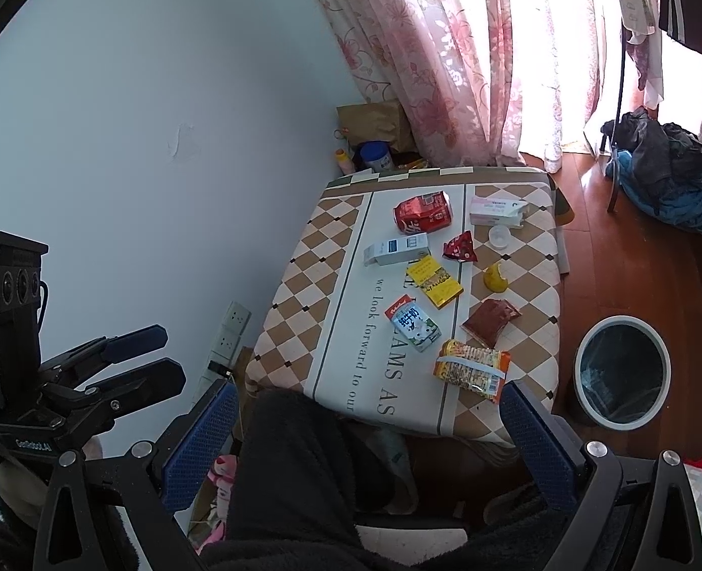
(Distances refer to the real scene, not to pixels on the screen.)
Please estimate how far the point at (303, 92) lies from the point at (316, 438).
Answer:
125.1 cm
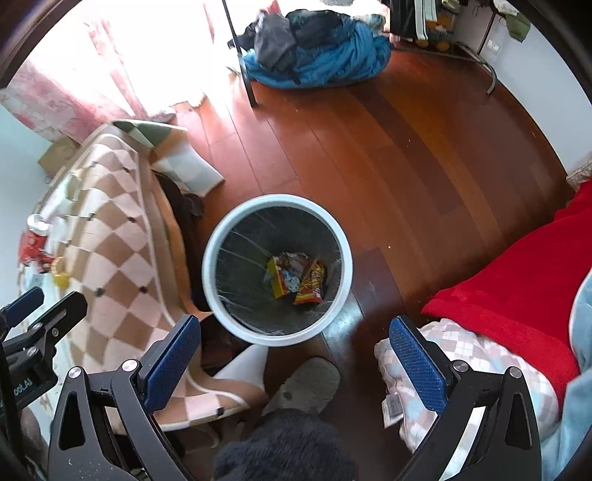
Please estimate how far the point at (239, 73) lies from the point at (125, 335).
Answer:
119.8 cm
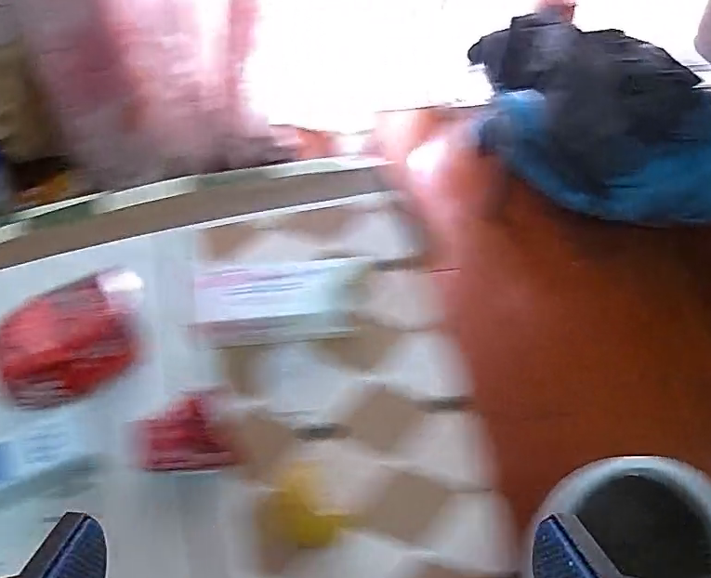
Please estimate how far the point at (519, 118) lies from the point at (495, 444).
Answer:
58.8 cm
